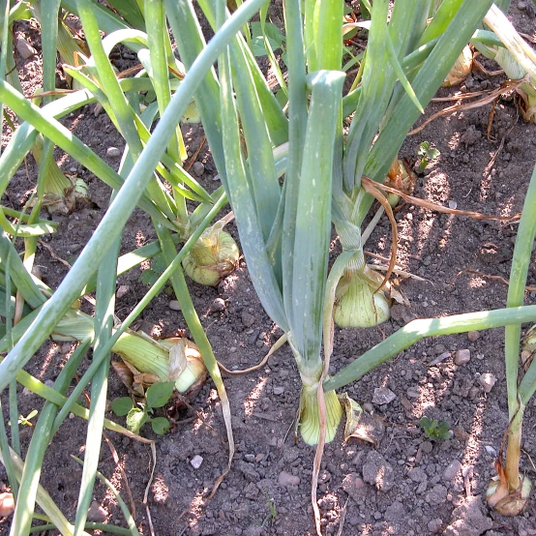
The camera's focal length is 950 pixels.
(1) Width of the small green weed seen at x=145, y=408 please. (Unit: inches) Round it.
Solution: ~2 in.
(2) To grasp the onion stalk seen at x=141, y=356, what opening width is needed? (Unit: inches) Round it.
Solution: ~2 in.
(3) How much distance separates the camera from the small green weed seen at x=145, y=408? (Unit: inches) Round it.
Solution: ~33 in.
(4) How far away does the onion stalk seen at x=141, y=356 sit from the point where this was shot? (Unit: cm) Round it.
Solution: ~85 cm.
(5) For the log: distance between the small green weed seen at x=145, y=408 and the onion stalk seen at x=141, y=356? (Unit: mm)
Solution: ~47 mm.
